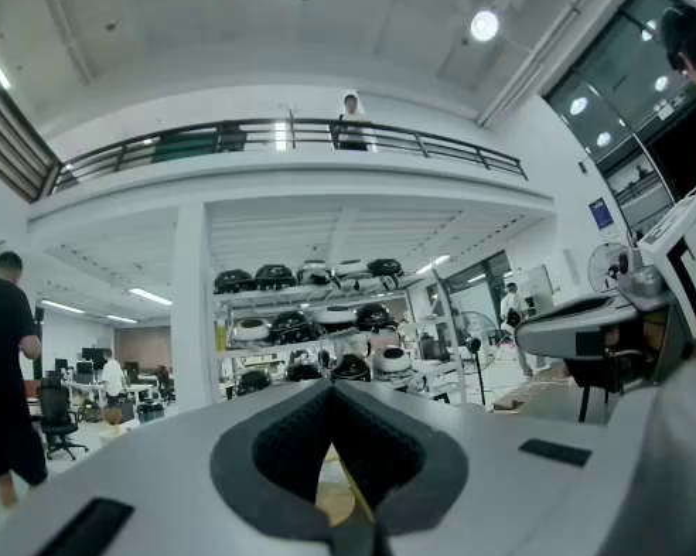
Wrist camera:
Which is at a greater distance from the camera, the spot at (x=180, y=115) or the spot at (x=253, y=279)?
spot at (x=180, y=115)
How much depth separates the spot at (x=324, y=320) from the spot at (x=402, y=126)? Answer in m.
1.41
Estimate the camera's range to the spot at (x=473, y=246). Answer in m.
4.89
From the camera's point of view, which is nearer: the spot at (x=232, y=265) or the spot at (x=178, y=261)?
spot at (x=178, y=261)
